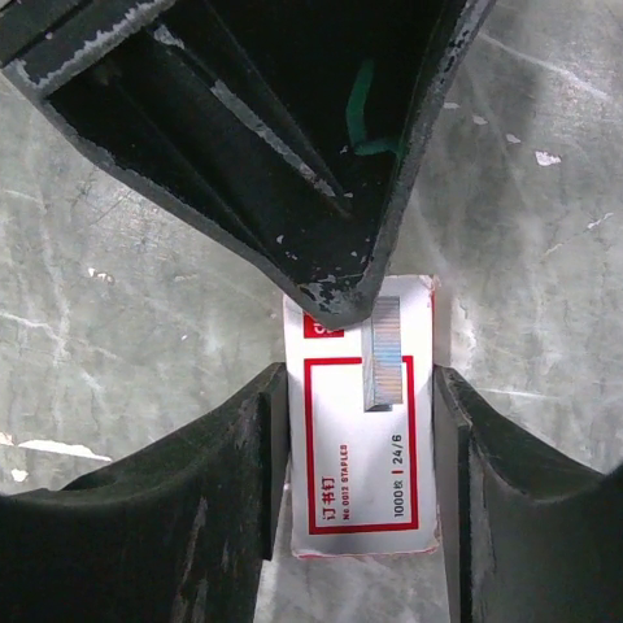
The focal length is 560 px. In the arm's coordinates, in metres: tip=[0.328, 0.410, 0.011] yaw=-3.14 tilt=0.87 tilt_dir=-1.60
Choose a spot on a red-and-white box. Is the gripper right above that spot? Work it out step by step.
Red-and-white box: at (361, 451)
Going straight down, the gripper lands at: (363, 379)
Error right in the image ≈ 0.000 m
Error up in the image ≈ -0.016 m
Image right, in the arm's axes = (cos(yaw), sin(yaw)) = (cos(-3.14), sin(-3.14)) = (-1.000, -0.002)
Image up, in the arm's axes = (-sin(yaw), cos(yaw)) = (0.002, -1.000)
Move = error right × image right + error up × image up = 0.000 × (-1.000, -0.002) + (-0.016) × (0.002, -1.000) = (0.000, 0.016) m
Target = tip + move = (0.328, 0.410) + (0.000, 0.016) = (0.328, 0.426) m
Distance to move = √(0.000² + 0.016²) = 0.016 m
Lined up (within 0.02 m)? 0.016 < 0.02, so yes
